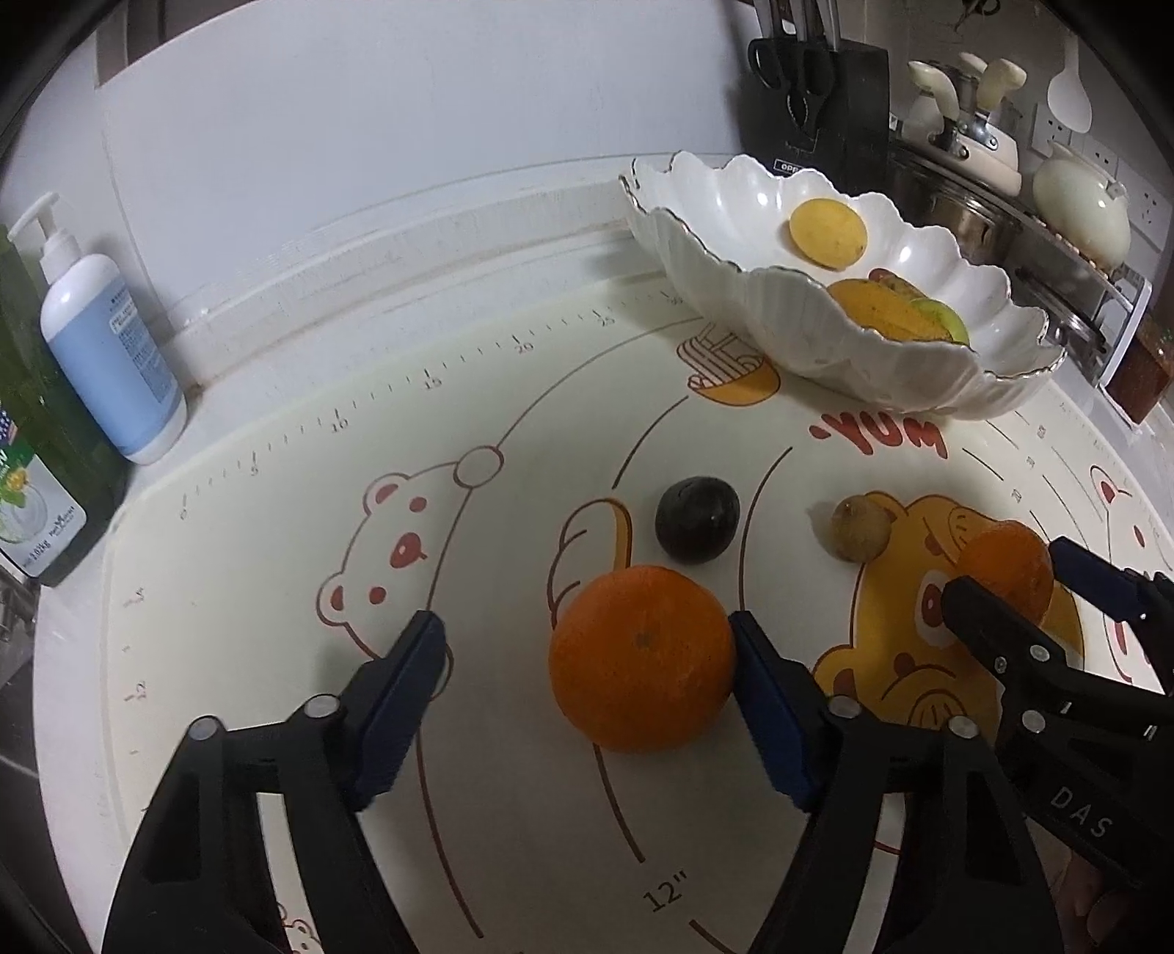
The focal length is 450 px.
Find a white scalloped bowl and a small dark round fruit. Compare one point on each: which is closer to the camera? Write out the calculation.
White scalloped bowl: at (715, 227), depth ≈ 27.3 cm
Small dark round fruit: at (698, 508), depth ≈ 13.1 cm
Depths: 13.1 < 27.3
Closer to the camera: small dark round fruit
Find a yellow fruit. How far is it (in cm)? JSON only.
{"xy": [829, 233], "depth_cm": 24.4}
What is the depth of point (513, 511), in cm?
15.7
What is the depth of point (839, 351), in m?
0.142
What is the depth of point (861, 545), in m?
0.130
